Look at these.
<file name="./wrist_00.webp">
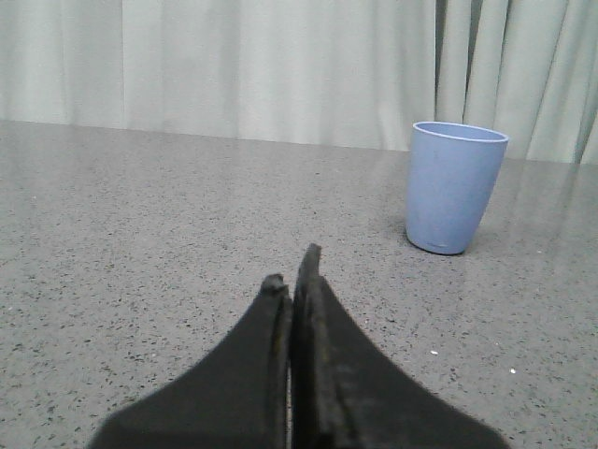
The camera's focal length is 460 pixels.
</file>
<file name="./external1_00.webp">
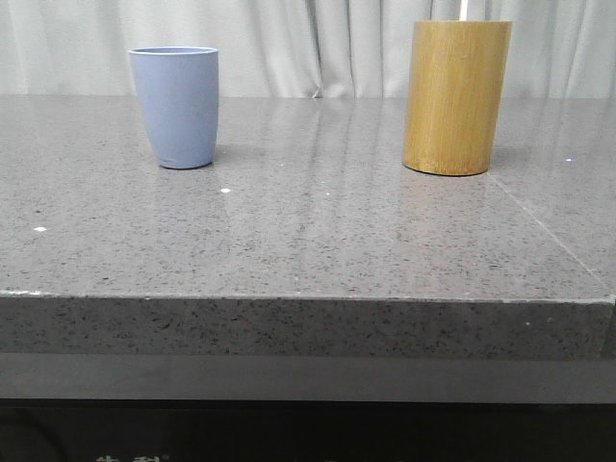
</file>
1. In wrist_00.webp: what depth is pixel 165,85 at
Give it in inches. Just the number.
29.0
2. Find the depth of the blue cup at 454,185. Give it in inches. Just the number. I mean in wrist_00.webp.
14.7
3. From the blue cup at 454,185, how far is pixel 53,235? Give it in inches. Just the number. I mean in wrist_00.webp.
12.9
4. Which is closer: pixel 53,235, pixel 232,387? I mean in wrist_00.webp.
pixel 232,387
